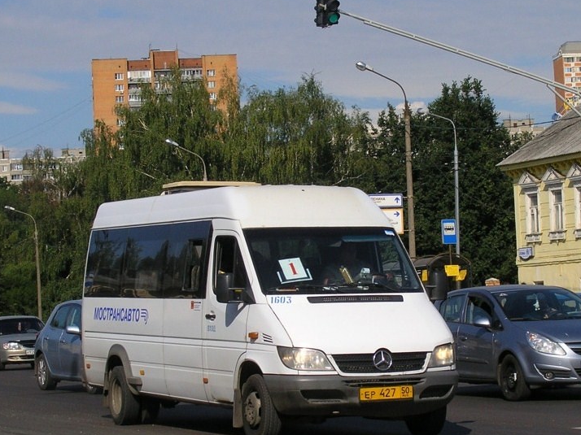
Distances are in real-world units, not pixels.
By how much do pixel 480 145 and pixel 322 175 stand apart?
13.7 meters

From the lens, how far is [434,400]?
1203 cm

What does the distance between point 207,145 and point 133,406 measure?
1777 inches

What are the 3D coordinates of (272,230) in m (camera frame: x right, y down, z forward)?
(-0.19, 0.13, 12.90)

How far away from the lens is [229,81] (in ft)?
208

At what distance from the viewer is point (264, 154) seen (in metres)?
60.6

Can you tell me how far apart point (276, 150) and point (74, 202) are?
1196 cm

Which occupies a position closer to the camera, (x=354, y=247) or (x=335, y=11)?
(x=354, y=247)

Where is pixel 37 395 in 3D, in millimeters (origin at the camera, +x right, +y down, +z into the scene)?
(-4546, 3196, 22702)

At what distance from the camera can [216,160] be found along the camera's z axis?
60147 mm

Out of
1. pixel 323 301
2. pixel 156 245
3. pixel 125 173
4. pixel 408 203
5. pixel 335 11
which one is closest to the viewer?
pixel 323 301

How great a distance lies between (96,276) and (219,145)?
43.5m

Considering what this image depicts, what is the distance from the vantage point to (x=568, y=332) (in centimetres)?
1683

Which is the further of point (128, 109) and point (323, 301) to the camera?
point (128, 109)

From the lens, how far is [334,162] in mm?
64405

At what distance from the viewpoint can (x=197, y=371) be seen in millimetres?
13488

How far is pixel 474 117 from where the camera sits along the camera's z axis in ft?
244

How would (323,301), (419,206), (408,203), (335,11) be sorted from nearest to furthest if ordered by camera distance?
(323,301) → (335,11) → (408,203) → (419,206)

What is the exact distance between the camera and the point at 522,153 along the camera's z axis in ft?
185

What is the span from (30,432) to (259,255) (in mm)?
4134

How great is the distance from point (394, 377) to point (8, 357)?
88.5 ft

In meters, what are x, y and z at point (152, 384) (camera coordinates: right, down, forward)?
(-1.59, 1.93, 14.60)

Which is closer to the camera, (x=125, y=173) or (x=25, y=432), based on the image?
(x=25, y=432)
